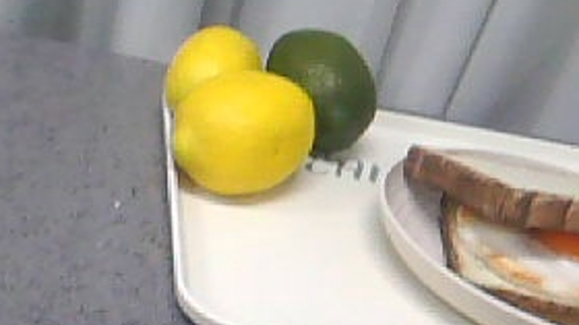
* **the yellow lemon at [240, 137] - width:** 2.9 inches
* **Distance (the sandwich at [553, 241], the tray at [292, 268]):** 5.3 inches
